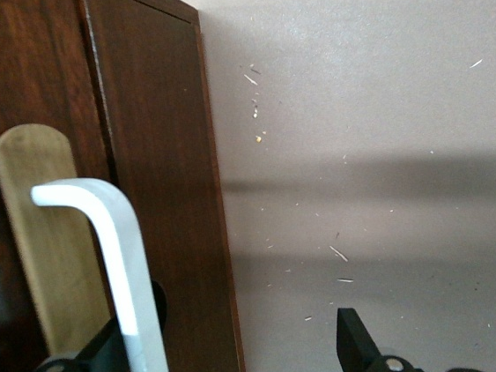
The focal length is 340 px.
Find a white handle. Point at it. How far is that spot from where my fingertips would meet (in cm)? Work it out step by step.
Where the fingertips would meet: at (235, 322), depth ≈ 16.4 cm
White handle: at (108, 209), depth ≈ 11.1 cm
Forward = object depth - fingertip depth = 11.1 - 16.4 = -5.3 cm
Right of the fingertips ≈ -3.8 cm
Down from the fingertips ≈ -5.7 cm
Total distance = √(forward² + right² + down²) = √((-5.3)² + (-3.8)² + (-5.7)²) = 8.7 cm
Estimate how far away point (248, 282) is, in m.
0.288
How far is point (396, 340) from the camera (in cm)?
26.1
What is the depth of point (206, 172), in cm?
24.9
